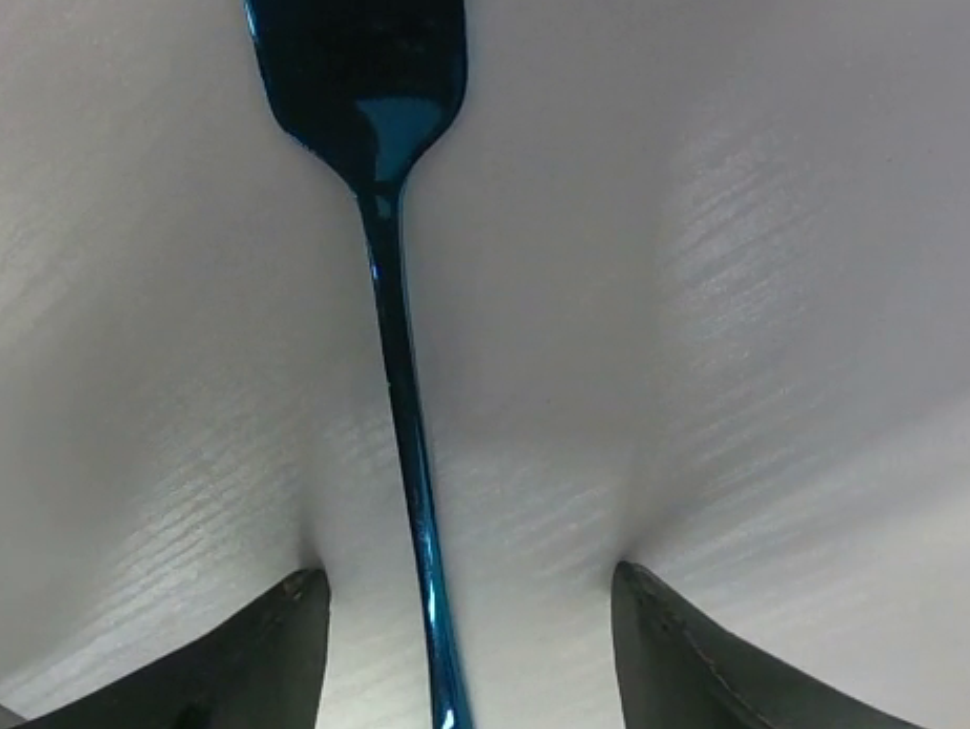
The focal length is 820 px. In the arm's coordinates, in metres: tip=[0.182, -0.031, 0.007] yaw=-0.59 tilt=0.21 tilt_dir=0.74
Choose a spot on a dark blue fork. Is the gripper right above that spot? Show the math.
Dark blue fork: pixel (362, 55)
Going straight down, the gripper lands at: (464, 583)
Error right in the image ≈ -0.011 m
Error up in the image ≈ 0.089 m
Image right, in the arm's axes = (cos(yaw), sin(yaw)) = (cos(-0.59), sin(-0.59)) = (0.831, -0.556)
Image up, in the arm's axes = (-sin(yaw), cos(yaw)) = (0.556, 0.831)
Move = error right × image right + error up × image up = -0.011 × (0.831, -0.556) + 0.089 × (0.556, 0.831) = (0.040, 0.080) m
New position = tip + move = (0.182, -0.031) + (0.040, 0.080) = (0.222, 0.049) m
Length of the move = √(0.040² + 0.080²) = 0.089 m
Lined up (within 0.02 m)? 0.089 ≥ 0.02, so no
